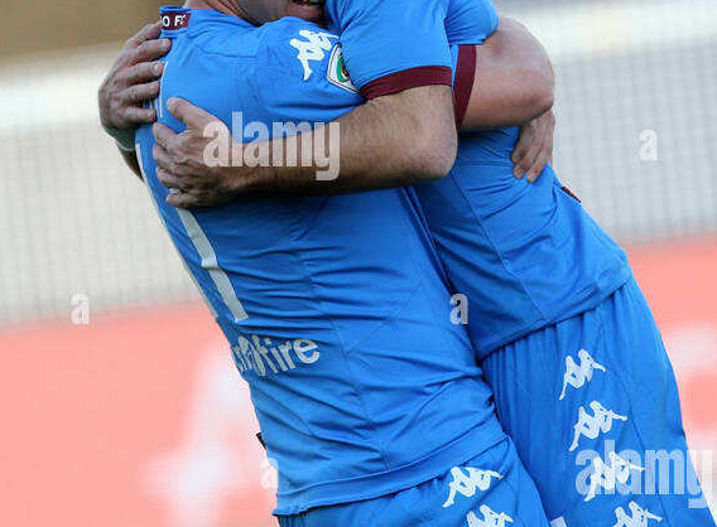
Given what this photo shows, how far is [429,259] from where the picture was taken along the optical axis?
5.97 metres

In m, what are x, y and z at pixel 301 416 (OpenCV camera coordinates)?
(-0.09, 0.24, 5.88)

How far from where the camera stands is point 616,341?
20.1 ft

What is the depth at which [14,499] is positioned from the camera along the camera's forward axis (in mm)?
17986

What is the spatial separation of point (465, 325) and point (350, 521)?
0.50m

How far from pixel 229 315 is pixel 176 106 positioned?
465 millimetres

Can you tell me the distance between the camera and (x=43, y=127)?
20.5 meters

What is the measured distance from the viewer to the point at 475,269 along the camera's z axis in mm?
6073

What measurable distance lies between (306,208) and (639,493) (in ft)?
2.50

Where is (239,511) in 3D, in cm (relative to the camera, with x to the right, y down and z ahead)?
(-56, 116, 1768)

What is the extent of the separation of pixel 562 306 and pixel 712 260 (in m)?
12.0

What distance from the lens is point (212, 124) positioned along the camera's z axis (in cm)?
554

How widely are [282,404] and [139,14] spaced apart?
20733 mm

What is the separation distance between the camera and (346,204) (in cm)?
572

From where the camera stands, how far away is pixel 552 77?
5.93 metres

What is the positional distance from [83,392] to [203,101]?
12488mm

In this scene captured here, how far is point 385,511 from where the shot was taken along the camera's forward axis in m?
5.72

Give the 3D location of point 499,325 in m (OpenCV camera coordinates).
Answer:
(0.23, 0.10, 6.06)
